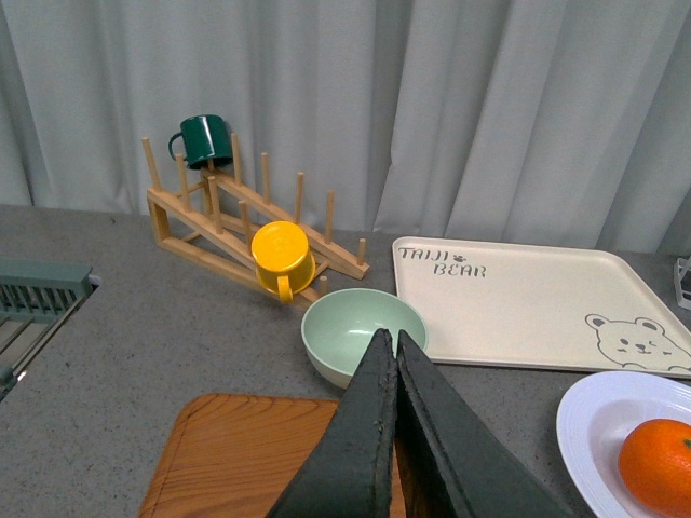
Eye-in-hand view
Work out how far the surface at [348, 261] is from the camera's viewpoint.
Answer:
63.8cm
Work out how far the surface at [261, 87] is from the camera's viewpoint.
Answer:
65.2cm
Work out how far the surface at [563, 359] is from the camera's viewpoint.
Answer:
52.4cm
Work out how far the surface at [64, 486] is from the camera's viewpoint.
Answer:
35.9cm
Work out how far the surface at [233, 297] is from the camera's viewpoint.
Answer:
59.0cm
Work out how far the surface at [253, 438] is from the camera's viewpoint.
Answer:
39.9cm
